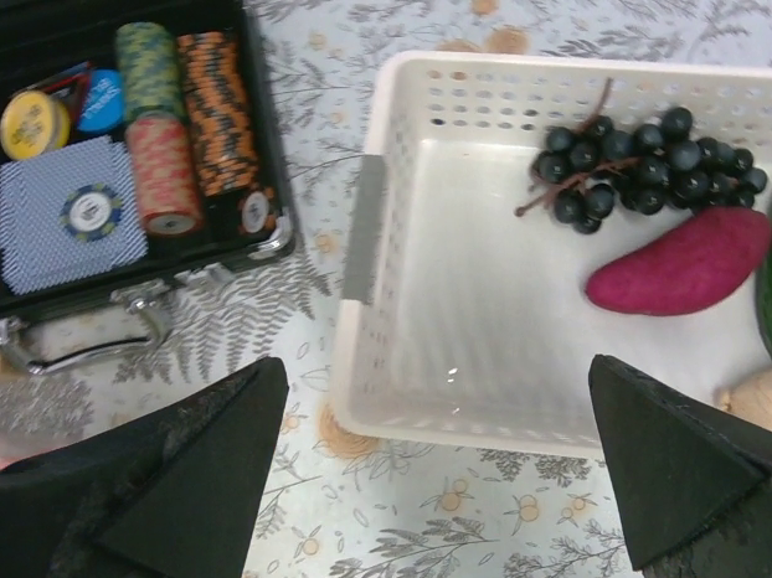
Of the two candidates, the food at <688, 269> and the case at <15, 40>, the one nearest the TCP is the food.
